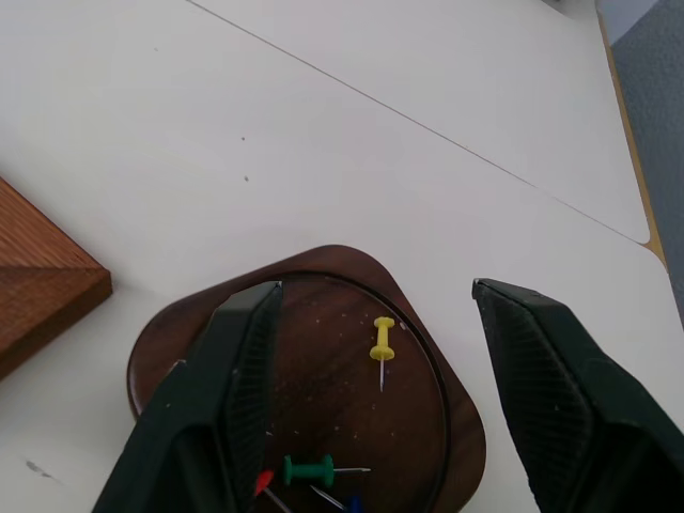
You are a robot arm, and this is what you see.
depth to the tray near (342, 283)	147 millimetres
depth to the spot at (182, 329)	114 millimetres
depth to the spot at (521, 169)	250 millimetres
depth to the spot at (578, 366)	63 millimetres
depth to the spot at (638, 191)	298 millimetres
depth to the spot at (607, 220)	262 millimetres
